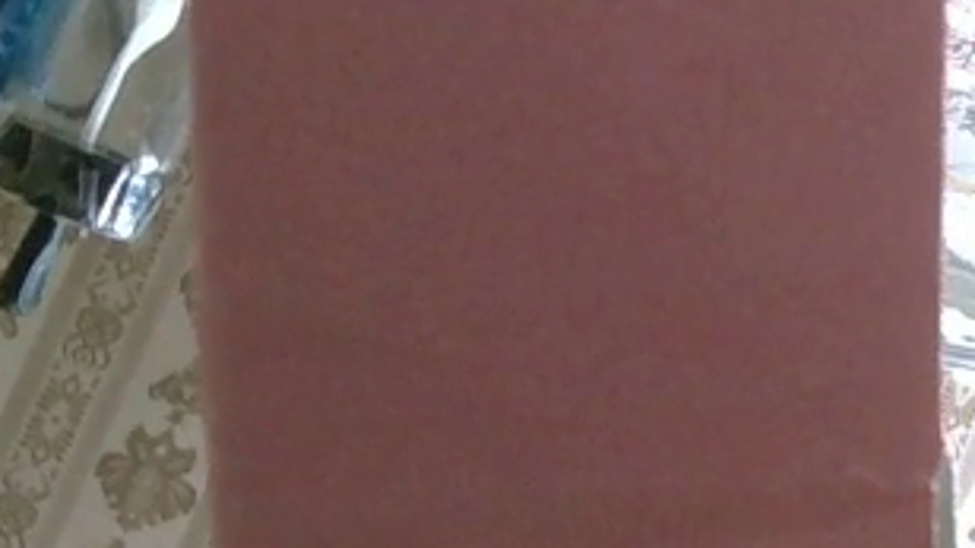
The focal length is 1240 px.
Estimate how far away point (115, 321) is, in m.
0.82
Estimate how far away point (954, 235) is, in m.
0.38
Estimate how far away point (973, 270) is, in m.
0.42
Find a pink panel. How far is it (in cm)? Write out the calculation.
Location: (552, 144)
Endpoints: (201, 269), (938, 269)
Span in pixels = 938 − 201 = 737 px
Physical span ≈ 2.9 cm
Distance from the camera = focal length × physical span ÷ span in pixels = 1240 × 2.9 ÷ 737 = 4.9 cm
